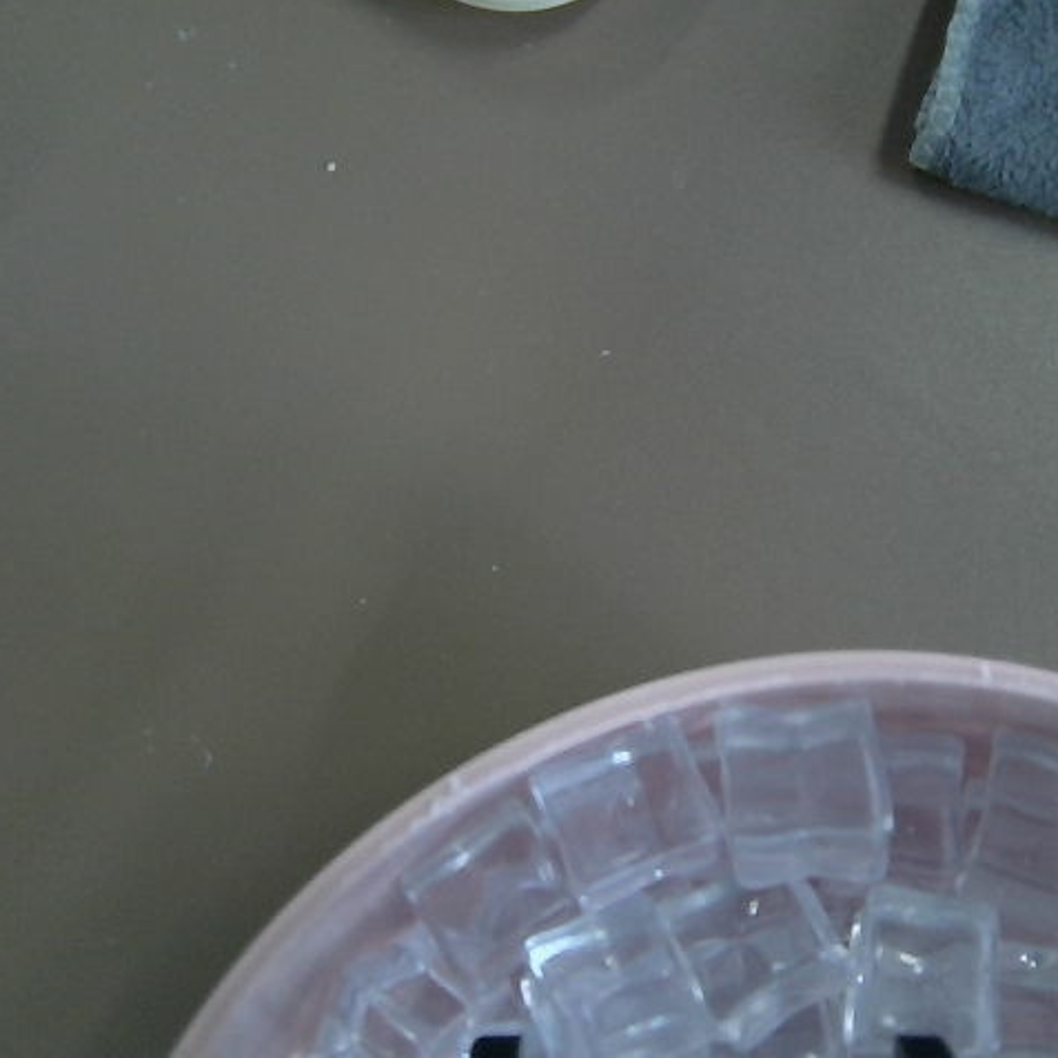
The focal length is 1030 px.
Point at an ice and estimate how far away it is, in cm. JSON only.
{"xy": [801, 768], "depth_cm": 16.0}
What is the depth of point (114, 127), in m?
0.232
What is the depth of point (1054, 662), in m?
0.227
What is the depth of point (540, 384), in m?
0.229
